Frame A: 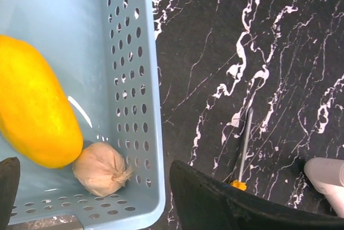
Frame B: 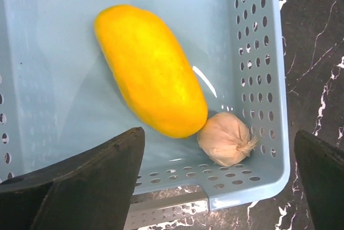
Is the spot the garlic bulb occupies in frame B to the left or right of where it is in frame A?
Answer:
Right.
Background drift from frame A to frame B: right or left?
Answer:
Right.
